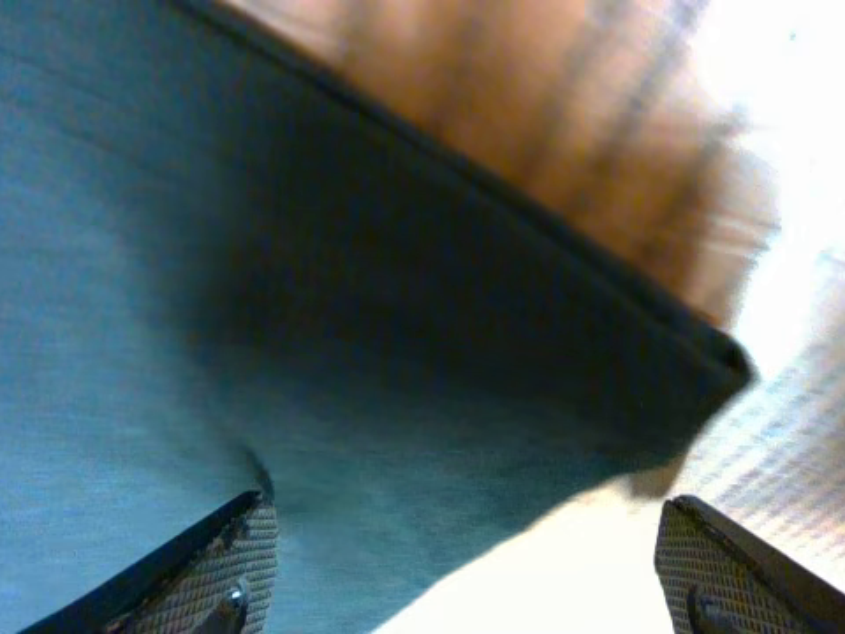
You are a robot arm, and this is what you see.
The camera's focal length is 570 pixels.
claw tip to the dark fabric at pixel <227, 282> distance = 54 mm
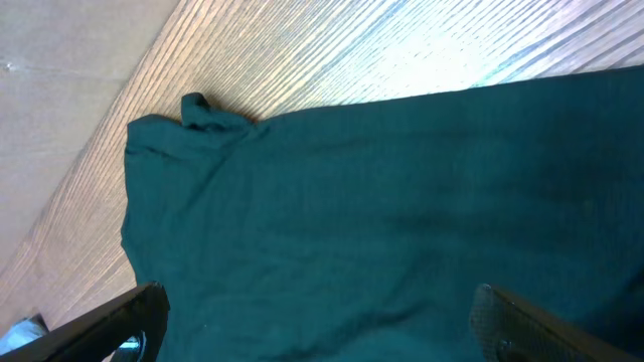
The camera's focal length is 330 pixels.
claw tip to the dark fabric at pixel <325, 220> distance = 207 mm
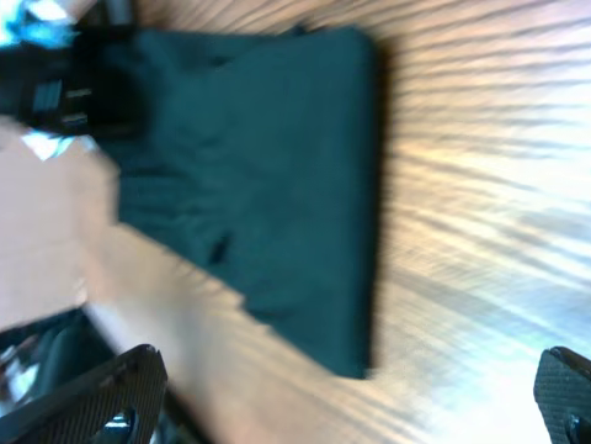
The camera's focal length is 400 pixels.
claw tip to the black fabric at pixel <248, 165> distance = 239 mm
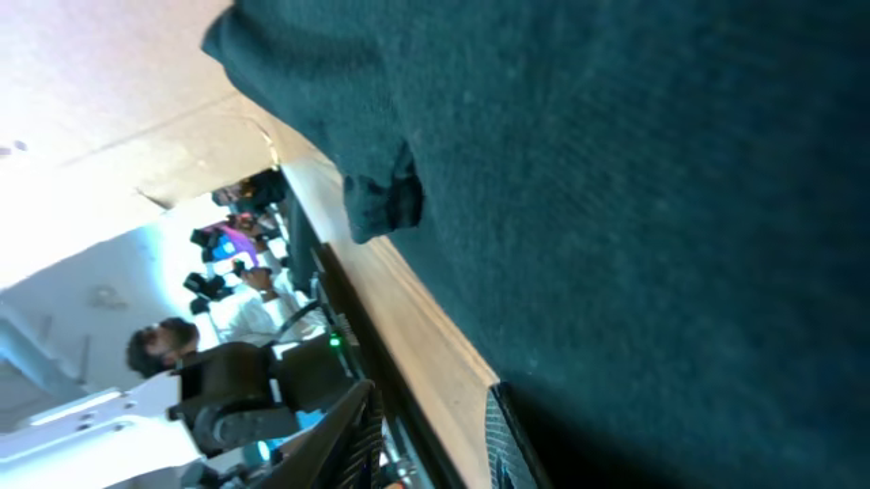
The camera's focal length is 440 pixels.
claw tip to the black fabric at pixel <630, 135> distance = 69 mm
